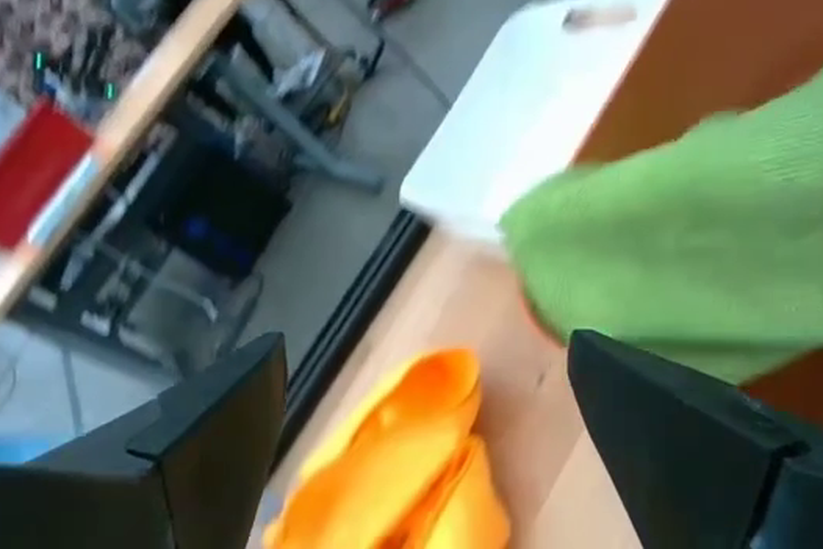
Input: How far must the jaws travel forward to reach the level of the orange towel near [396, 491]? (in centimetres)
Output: ~14.6 cm
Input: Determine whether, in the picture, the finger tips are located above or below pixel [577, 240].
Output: below
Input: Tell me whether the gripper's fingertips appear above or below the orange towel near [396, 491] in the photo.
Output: above
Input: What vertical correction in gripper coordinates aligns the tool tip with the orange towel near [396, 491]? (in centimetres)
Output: down 17.3 cm
